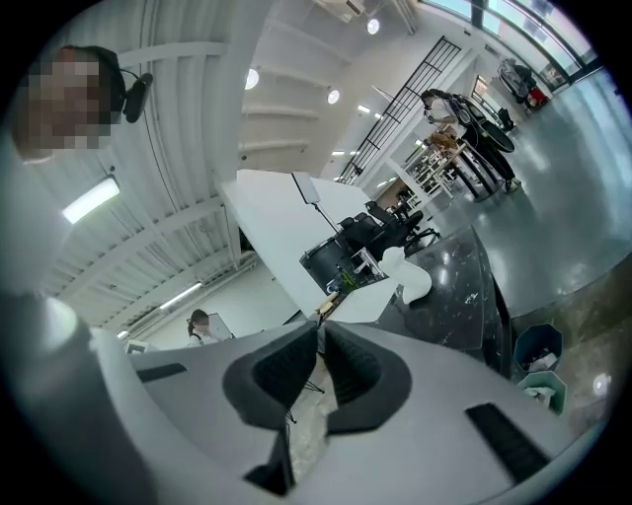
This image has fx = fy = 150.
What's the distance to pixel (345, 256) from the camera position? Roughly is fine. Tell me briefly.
Roughly 2.0 metres from the viewpoint.
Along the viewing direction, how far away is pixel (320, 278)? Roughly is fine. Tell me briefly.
Its depth is about 1.9 metres.
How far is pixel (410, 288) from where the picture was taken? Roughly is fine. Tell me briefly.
Around 0.4 metres.
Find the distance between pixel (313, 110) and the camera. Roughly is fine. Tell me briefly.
Depth: 5.1 metres.
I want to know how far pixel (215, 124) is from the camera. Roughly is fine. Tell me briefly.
1.0 metres, roughly.
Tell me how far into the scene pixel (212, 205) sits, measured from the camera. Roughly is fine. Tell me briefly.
It's roughly 2.0 metres from the lens.
